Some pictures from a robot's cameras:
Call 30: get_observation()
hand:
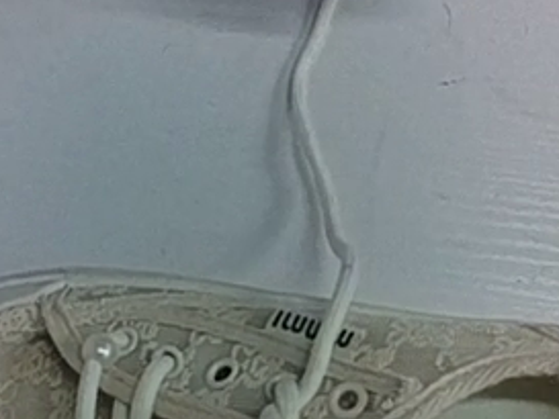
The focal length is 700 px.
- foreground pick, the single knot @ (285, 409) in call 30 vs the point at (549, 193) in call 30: The single knot @ (285, 409) in call 30
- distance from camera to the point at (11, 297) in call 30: 183 millimetres
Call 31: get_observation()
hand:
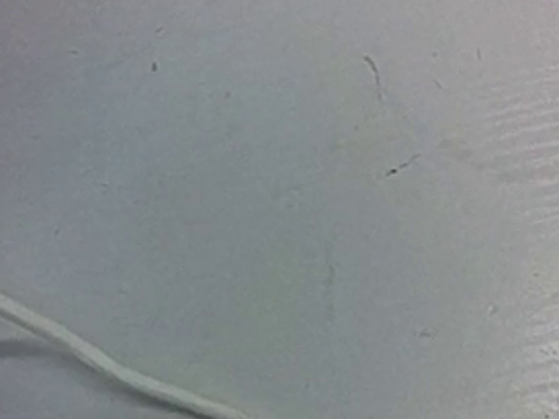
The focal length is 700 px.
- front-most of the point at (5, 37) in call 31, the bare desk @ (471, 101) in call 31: The bare desk @ (471, 101) in call 31
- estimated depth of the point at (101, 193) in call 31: 222 millimetres
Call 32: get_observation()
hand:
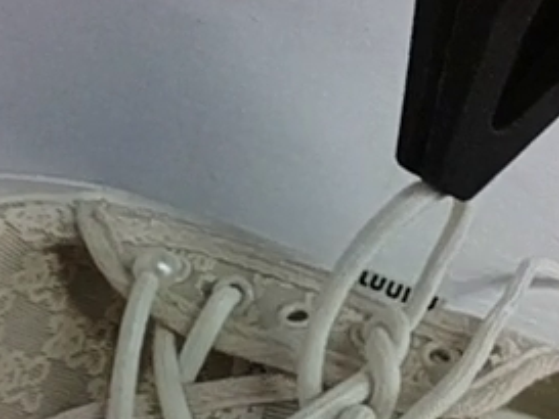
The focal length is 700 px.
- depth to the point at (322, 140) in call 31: 206 millimetres
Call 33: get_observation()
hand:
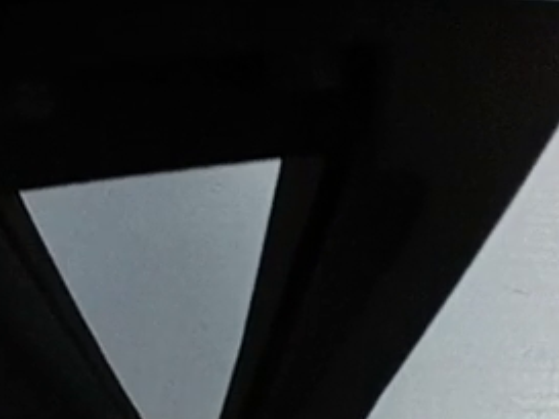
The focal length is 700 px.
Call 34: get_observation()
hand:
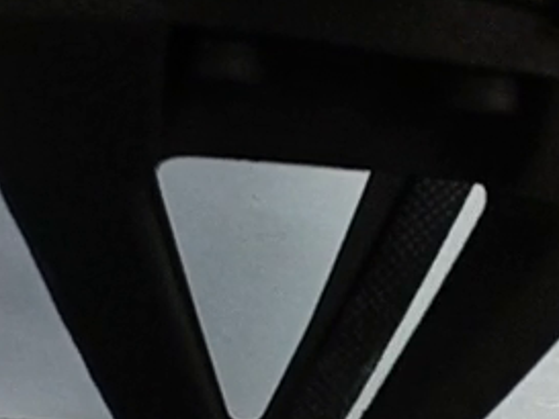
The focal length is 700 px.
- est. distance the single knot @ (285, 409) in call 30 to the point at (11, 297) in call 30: 85 millimetres
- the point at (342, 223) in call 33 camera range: 66 millimetres
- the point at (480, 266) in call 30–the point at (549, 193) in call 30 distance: 40 millimetres
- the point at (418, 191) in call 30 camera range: 240 millimetres
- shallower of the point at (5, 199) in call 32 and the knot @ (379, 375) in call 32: The knot @ (379, 375) in call 32
